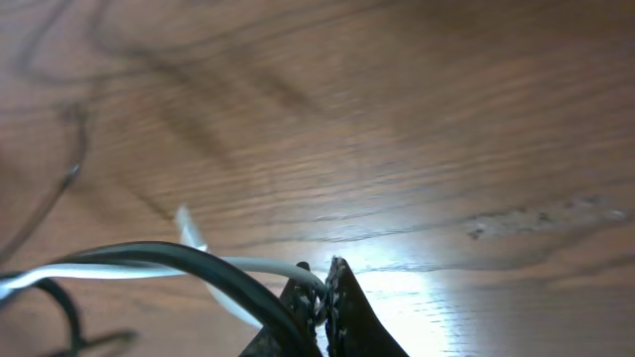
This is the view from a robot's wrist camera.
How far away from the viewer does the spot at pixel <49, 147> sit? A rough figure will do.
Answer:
About 30 centimetres
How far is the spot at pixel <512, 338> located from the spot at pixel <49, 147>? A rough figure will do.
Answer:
About 42 centimetres
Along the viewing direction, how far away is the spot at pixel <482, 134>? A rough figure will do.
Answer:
About 20 centimetres
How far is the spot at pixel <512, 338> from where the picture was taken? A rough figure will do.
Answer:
About 21 centimetres
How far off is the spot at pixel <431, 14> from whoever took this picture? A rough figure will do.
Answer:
About 19 centimetres
